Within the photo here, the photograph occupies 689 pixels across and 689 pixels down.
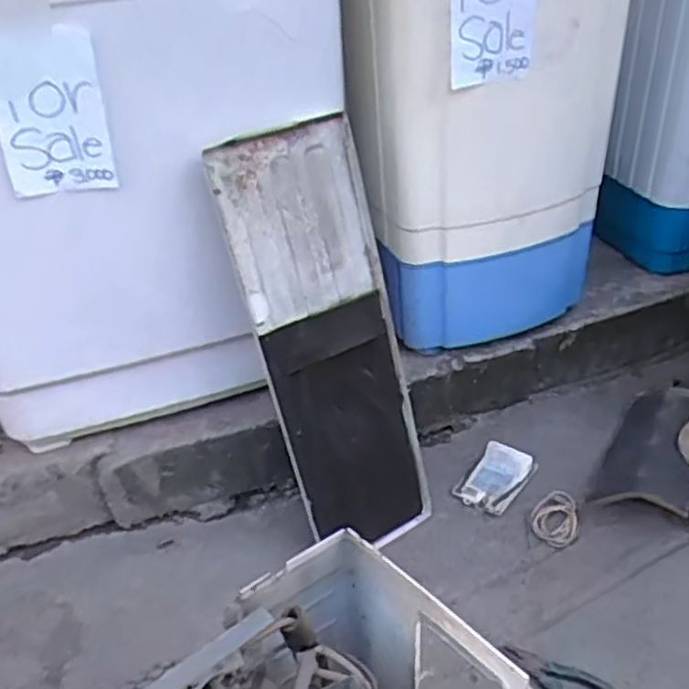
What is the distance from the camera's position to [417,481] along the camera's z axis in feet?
4.46

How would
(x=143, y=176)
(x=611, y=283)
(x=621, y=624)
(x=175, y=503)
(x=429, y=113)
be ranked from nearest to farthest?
(x=143, y=176), (x=621, y=624), (x=429, y=113), (x=175, y=503), (x=611, y=283)

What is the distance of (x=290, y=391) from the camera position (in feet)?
3.77

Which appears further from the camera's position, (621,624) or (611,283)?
(611,283)

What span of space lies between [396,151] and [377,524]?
28.47 inches

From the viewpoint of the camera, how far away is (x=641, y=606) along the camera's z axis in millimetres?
1137

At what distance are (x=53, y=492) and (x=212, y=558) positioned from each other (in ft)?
1.05

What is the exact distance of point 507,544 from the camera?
1276mm

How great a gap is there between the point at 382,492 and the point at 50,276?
0.69 metres

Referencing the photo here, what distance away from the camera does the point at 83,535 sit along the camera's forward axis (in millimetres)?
1371

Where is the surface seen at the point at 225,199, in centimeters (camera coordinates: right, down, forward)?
(-18.0, -21.8, 104.7)

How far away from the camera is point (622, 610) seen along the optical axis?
44.85 inches

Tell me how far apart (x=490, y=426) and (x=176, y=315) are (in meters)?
0.72

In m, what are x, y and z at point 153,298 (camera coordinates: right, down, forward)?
(-0.311, -0.075, 1.135)

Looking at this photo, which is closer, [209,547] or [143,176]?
[143,176]

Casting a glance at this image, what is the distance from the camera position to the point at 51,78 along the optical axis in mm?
927

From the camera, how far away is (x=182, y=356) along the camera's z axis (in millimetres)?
1207

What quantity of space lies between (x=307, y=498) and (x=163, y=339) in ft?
1.22

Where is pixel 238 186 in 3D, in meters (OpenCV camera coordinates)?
(-0.161, -0.239, 1.054)

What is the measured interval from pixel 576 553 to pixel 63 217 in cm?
101.3

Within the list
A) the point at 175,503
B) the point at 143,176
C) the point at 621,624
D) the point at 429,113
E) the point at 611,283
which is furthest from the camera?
the point at 611,283

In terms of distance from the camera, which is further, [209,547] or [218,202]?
[209,547]

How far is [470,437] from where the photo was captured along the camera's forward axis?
150.0 cm
